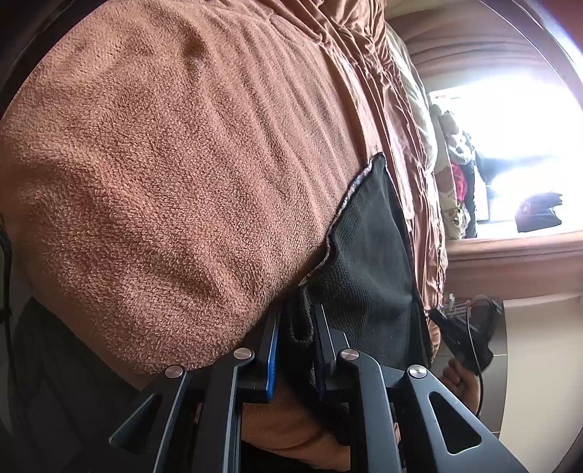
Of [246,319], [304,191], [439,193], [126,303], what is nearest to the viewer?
[126,303]

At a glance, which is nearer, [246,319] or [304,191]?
[246,319]

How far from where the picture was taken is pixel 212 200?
92 millimetres

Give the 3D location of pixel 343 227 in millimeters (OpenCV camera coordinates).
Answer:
(41, -20, 180)

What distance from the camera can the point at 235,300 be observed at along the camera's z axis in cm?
9.8

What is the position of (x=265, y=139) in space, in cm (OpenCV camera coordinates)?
(-1.7, -6.7, 12.1)

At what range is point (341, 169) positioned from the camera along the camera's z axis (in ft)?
0.663

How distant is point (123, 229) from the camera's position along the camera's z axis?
60 mm

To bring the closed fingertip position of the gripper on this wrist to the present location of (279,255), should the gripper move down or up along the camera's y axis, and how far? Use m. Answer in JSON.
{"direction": "up", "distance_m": 0.033}

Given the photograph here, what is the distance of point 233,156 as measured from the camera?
101 millimetres

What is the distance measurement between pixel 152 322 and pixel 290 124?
0.149 meters

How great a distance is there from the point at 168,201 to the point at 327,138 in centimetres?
16.4

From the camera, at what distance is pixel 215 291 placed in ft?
0.295

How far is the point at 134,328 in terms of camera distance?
0.062 meters

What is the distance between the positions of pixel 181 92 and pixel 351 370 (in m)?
0.138

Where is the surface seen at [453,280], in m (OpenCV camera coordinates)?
(1.459, 0.266, 1.654)

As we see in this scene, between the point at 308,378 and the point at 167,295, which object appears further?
the point at 308,378

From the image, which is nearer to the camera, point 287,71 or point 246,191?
point 246,191

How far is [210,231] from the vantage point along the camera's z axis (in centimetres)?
9.0

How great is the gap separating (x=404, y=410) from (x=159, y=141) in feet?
0.434

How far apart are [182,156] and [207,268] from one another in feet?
0.159

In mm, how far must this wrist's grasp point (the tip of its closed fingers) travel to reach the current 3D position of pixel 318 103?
191

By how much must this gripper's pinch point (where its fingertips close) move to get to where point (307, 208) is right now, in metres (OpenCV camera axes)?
(0.010, -0.063, 0.016)

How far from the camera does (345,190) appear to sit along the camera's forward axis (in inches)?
8.07

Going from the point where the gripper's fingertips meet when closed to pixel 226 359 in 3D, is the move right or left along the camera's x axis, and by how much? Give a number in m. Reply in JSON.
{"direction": "left", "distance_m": 0.024}

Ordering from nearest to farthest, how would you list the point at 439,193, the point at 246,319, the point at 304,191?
the point at 246,319
the point at 304,191
the point at 439,193

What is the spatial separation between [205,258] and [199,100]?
76 millimetres
